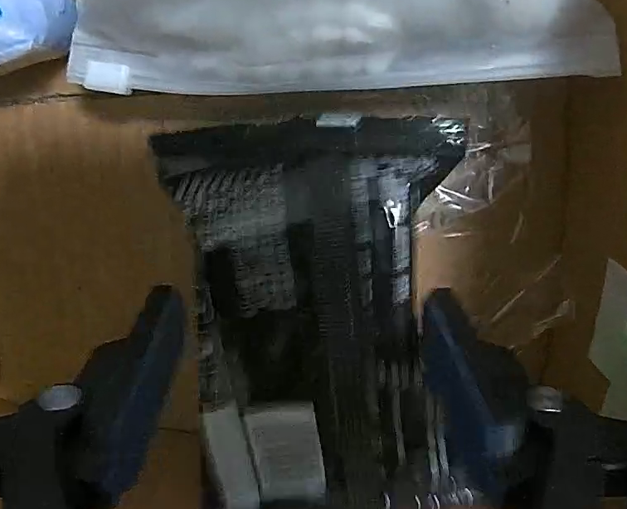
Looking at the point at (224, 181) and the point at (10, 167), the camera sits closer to the point at (224, 181).
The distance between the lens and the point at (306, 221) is 10.7 centimeters.
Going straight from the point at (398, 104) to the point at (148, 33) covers 6.7 centimeters.
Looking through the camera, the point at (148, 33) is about 9.0 centimeters away.
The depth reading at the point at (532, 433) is 7.0 centimeters.
